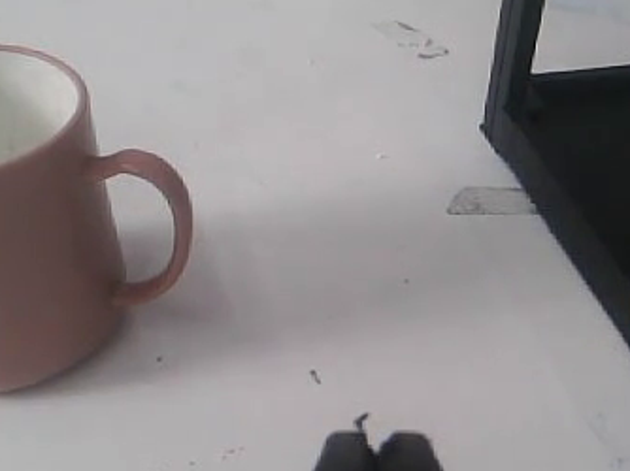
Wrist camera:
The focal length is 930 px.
What is the depth value of the spot at pixel (x=561, y=76)?
=> about 45.0 cm
distance camera the spot at pixel (x=195, y=238)
=> about 38.5 cm
Please tell me the depth of the spot at pixel (x=281, y=330) as seen from the camera.
=> about 34.3 cm
